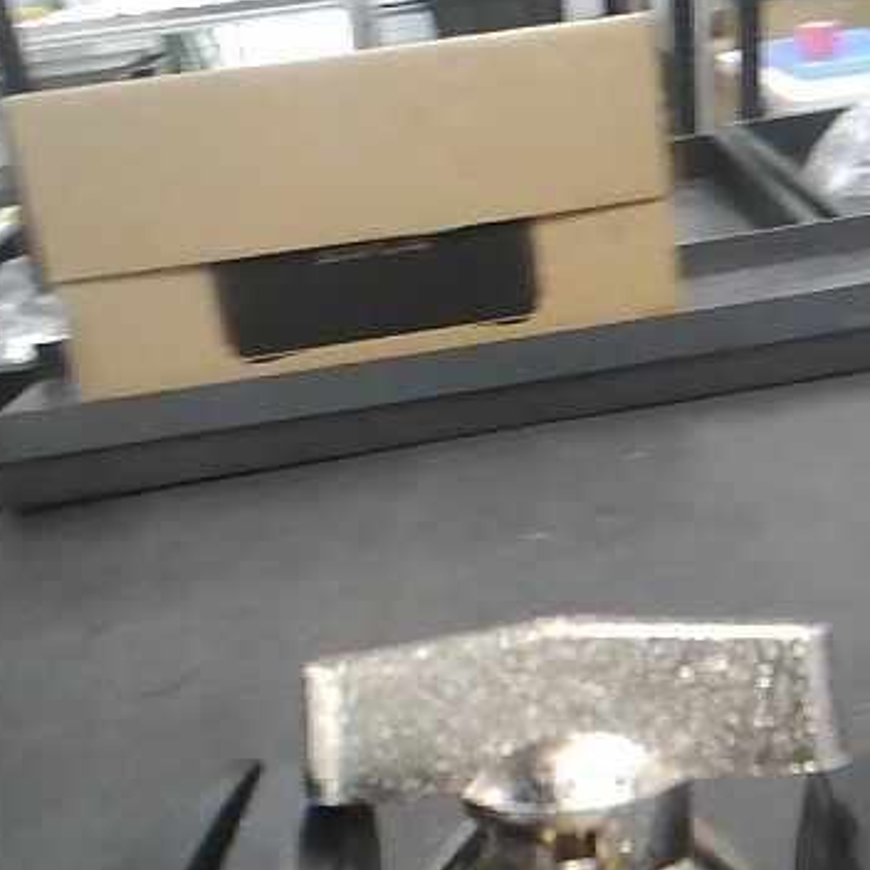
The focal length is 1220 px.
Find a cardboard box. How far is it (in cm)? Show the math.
Position in the image: (253, 221)
Opposite edges: (36, 249), (669, 166)
Size in the image = √((669 - 36)² + (249 - 166)²) = 638 px
True size ≈ 46.5 cm
Depth = focal length × true size / size in the image = 1220 × 46.5 / 638 = 88.9 cm
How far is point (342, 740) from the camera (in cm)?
11.0
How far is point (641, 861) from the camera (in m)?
0.097
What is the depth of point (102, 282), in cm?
90.3
